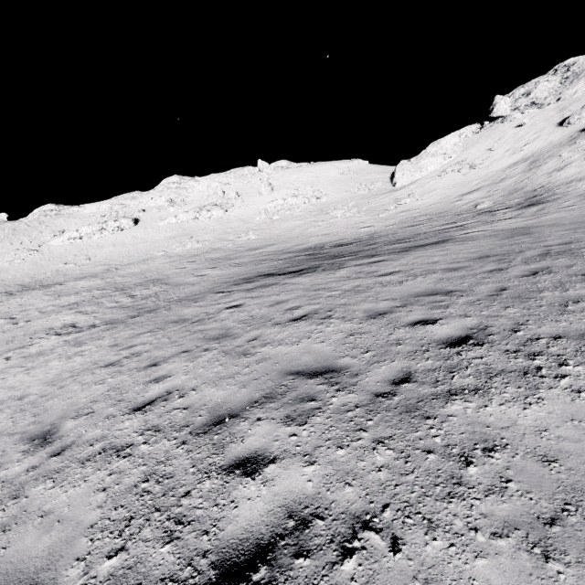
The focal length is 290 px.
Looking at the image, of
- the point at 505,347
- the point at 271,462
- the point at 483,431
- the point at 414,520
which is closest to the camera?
the point at 414,520

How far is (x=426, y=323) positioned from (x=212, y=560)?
491 centimetres

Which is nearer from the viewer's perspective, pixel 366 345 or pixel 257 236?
pixel 366 345

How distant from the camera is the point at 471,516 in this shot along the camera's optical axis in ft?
7.42

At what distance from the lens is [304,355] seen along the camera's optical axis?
5.81 meters

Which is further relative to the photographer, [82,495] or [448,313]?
[448,313]

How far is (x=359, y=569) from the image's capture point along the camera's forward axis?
2148 mm

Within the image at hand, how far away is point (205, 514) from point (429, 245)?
15.3 m

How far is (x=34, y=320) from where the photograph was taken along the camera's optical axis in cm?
1872

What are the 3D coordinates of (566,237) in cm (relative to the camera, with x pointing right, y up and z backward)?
(990, 200, -1058)

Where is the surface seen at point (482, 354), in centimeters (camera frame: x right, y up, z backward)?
(277, -90, -428)

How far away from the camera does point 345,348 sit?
18.4ft

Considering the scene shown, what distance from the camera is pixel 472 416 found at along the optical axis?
10.5 feet

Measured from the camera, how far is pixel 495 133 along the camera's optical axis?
1639 inches

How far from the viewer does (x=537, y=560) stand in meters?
1.92

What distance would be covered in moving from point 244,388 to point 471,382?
346cm

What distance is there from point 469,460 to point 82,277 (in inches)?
1576

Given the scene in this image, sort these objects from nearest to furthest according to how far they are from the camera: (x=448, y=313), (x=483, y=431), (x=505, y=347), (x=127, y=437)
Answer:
(x=483, y=431) < (x=505, y=347) < (x=127, y=437) < (x=448, y=313)

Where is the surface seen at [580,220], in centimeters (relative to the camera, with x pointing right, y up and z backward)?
(1365, 340, -1384)

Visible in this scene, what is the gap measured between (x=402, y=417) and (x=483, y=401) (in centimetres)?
92

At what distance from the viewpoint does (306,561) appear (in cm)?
231

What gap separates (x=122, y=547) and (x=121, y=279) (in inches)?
1177

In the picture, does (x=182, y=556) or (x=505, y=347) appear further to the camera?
(x=505, y=347)
